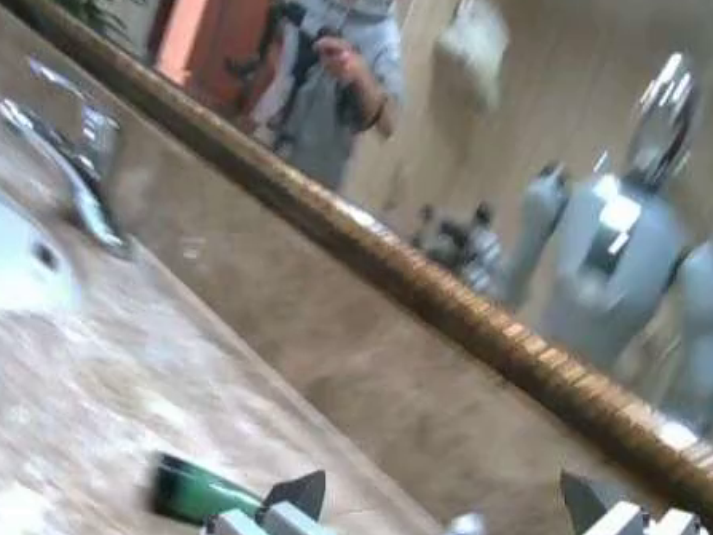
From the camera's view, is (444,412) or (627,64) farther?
(627,64)

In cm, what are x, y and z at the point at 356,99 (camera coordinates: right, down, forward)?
(0.4, -36.5, 155.9)

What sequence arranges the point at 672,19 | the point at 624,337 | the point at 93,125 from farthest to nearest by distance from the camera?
the point at 672,19, the point at 624,337, the point at 93,125

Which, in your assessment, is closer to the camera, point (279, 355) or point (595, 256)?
point (279, 355)

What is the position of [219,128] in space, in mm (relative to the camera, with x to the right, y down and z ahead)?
(-176, -134, 713)

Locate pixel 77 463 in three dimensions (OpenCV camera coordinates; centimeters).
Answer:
(-18.0, 9.6, 35.1)

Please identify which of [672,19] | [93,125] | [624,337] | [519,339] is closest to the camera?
[519,339]

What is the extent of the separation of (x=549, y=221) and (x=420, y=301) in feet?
2.746

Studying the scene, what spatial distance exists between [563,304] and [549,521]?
0.808 m

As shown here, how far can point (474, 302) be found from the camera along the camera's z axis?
1.659ft

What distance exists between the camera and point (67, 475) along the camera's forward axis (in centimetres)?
34.0

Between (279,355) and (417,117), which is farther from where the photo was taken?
(417,117)

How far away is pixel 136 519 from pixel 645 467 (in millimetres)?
384

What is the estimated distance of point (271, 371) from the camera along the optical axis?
0.628 meters

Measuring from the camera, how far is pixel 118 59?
87.2cm

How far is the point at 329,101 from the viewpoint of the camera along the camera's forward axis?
5.361 ft

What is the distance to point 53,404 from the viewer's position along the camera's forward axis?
39.3cm

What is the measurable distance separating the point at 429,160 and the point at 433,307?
204.0 cm

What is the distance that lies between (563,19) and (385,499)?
2.719m

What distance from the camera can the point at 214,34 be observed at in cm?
238.8

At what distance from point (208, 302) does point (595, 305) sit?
84.5cm

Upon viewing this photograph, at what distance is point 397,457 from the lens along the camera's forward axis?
1.743ft

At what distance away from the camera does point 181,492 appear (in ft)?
1.140
